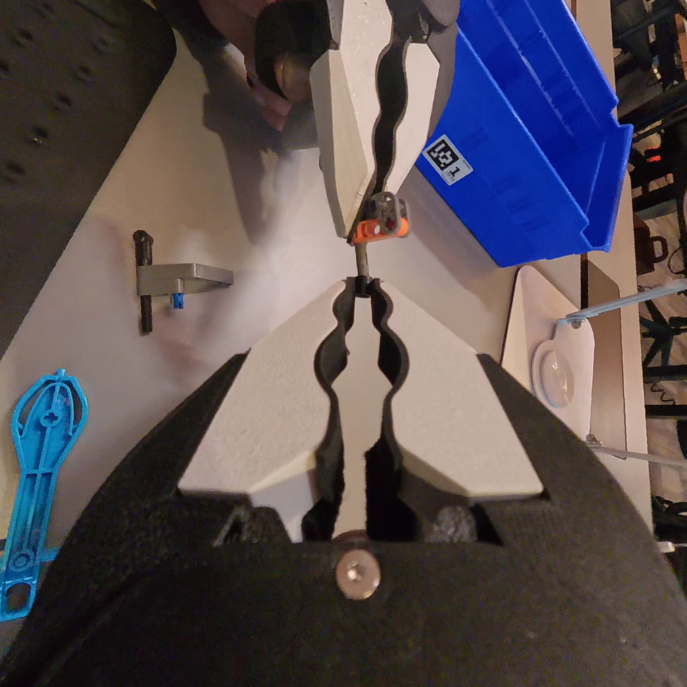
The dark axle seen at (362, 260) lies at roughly 5.7 in from the camera.
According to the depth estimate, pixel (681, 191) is 67.2 in from the camera.
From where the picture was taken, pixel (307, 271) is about 10.3 in away.
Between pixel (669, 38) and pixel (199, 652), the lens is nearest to pixel (199, 652).
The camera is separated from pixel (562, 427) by 2.9 in.
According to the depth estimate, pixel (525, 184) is 11.3 in from the camera.
